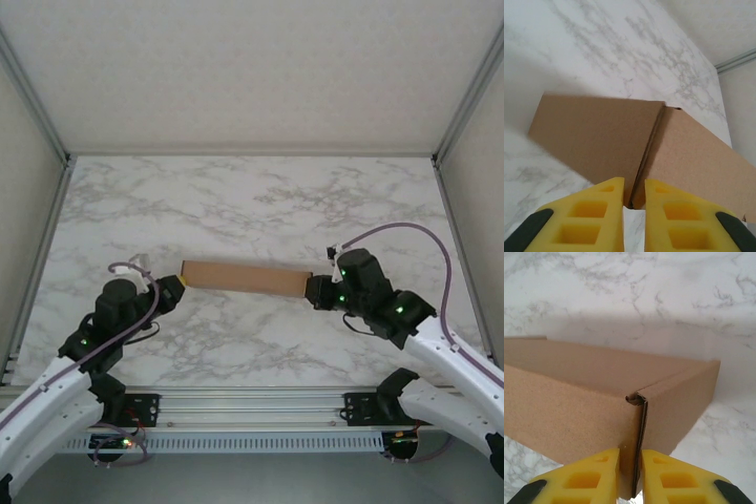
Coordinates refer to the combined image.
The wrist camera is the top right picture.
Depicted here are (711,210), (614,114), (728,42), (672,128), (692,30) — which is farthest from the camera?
(728,42)

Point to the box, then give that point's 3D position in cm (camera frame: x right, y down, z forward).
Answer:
(597, 136), at (-2.0, 0.7, 12.9)

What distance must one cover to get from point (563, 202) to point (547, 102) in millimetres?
160

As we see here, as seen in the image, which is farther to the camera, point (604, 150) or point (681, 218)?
point (604, 150)

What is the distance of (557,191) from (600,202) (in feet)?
0.551

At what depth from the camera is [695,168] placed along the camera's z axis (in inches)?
4.77

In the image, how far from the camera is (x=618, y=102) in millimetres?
124

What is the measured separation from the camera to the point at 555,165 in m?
0.224

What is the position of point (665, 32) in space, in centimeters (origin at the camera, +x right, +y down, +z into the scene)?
(9.5, -25.0, 54.5)

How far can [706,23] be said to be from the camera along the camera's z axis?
671 millimetres

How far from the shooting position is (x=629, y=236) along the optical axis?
0.274 metres

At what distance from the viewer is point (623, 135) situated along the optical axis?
0.111 meters

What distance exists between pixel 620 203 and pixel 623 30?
388 mm

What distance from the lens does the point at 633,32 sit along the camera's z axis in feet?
1.386

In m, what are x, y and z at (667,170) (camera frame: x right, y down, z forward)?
(0.019, 0.022, 0.104)

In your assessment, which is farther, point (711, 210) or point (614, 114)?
point (614, 114)

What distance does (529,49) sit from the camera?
9.30 inches

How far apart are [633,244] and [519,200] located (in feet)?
0.544
